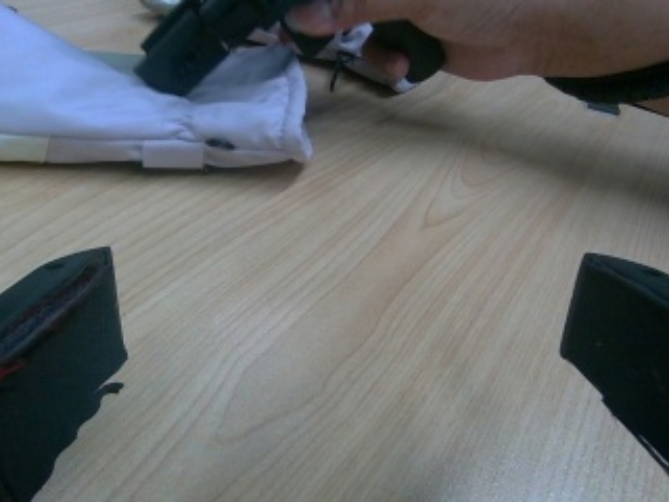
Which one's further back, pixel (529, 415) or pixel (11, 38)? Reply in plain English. Pixel (11, 38) sits farther back.
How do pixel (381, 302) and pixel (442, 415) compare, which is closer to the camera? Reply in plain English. It's pixel (442, 415).
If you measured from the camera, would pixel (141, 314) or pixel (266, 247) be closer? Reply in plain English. That's pixel (141, 314).
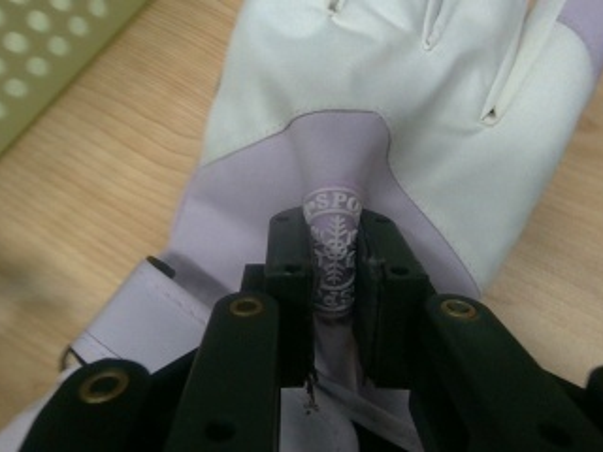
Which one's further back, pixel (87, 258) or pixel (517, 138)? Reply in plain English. Pixel (87, 258) sits farther back.
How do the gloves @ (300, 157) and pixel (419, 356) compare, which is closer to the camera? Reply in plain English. It's pixel (419, 356).
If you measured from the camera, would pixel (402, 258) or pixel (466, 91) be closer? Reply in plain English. That's pixel (402, 258).
